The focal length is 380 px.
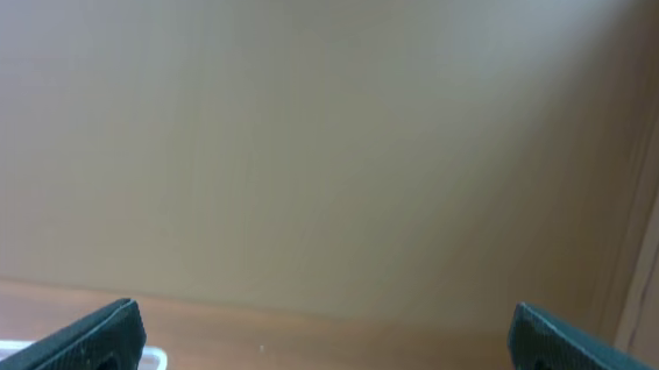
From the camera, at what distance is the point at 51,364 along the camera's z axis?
64 millimetres

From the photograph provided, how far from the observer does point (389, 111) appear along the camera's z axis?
59.1cm

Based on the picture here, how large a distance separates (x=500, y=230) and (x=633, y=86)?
30.1 cm

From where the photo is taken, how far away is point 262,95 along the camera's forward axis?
0.587m

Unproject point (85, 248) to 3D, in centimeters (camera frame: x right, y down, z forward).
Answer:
(-41.6, 10.8, 63.6)

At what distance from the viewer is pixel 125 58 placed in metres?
0.575

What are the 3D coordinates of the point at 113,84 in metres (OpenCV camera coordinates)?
(-0.338, -0.158, 0.583)

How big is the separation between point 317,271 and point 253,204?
0.517ft

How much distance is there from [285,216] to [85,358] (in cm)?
55.3

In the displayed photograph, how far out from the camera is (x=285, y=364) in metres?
0.530

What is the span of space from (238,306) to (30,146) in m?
0.430

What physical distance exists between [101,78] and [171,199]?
0.711 feet

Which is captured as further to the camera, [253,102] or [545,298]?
[545,298]

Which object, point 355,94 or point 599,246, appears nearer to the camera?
point 355,94

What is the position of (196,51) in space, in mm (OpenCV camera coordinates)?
(-205, -205, 573)

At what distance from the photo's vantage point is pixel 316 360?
55.2cm

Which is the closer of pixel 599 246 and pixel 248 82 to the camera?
pixel 248 82

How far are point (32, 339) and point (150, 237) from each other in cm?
20.3

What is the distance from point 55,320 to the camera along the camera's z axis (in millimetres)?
557

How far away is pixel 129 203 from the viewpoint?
0.621m

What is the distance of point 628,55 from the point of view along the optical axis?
575 millimetres
